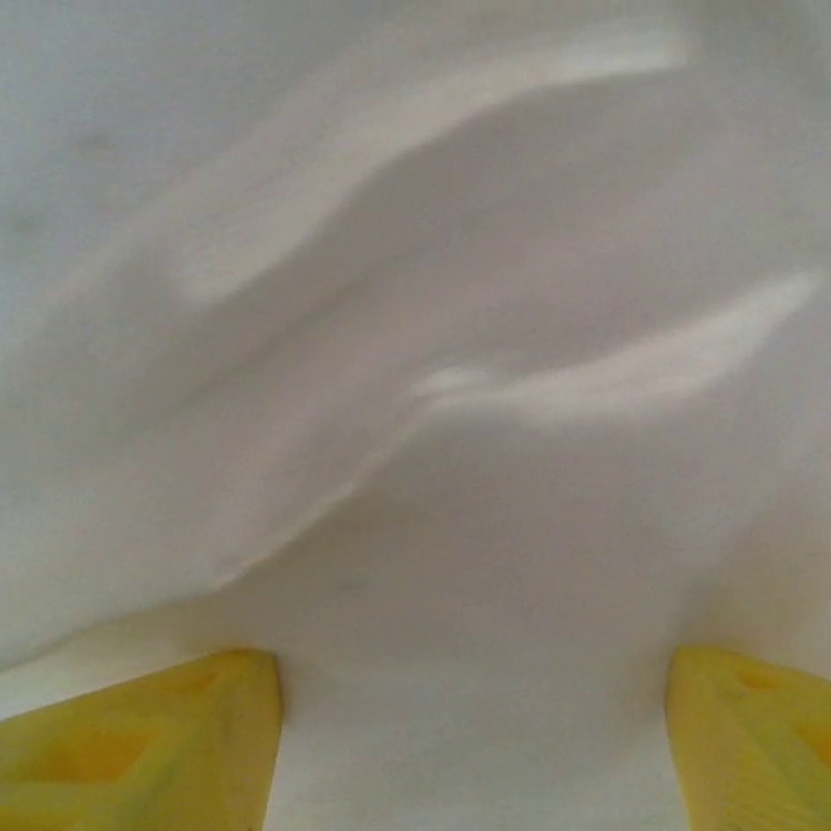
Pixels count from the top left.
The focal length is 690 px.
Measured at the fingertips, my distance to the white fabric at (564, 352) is 1.8 inches.
